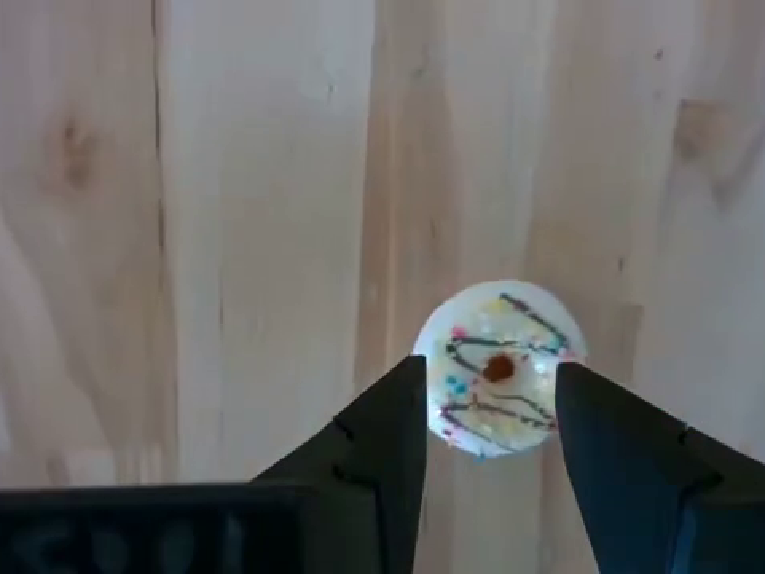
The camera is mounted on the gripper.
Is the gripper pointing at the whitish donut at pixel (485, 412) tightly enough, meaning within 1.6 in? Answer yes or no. Yes
